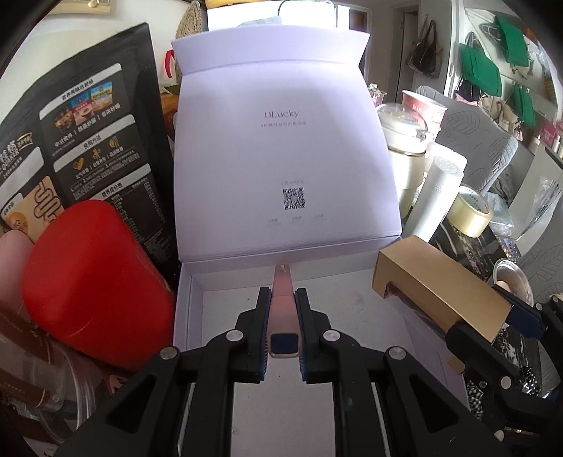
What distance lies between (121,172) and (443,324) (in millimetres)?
258

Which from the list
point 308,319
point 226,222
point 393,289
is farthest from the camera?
point 226,222

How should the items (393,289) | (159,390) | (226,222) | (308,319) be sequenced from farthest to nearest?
(226,222) → (393,289) → (308,319) → (159,390)

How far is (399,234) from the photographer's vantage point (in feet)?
0.66

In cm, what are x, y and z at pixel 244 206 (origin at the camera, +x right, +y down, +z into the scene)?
(-3.1, -2.7, 18.7)

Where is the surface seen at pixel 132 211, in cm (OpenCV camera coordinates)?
(-13.6, -2.5, 16.3)

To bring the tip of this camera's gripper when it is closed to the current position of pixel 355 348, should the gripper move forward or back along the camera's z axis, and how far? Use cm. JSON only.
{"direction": "back", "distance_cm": 6.1}

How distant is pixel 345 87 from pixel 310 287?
0.23 metres

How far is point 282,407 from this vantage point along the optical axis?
0.14 m

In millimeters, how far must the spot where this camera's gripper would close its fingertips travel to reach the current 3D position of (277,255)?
67

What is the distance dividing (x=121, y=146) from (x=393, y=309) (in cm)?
30.5

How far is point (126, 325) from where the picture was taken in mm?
101

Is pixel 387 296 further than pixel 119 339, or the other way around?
pixel 387 296

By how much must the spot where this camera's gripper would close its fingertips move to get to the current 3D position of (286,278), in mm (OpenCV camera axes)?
(4, -8, 9)

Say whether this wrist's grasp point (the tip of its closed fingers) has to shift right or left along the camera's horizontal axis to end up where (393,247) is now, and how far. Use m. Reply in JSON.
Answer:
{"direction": "right", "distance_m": 0.078}

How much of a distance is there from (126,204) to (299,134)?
0.17m

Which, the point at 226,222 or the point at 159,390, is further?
the point at 226,222

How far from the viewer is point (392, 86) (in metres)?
2.03

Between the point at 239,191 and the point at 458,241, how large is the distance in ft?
1.12

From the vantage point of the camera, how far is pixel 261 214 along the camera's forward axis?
0.19 m

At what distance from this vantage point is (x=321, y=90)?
0.19 metres

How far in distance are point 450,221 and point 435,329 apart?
29.8cm

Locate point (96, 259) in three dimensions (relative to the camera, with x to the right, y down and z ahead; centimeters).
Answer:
(-9.6, 1.1, 8.2)

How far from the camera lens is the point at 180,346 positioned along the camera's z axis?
0.458ft

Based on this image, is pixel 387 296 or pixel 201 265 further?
pixel 201 265

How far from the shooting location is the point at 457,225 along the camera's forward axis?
0.28 m

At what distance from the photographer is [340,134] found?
19.4 centimetres
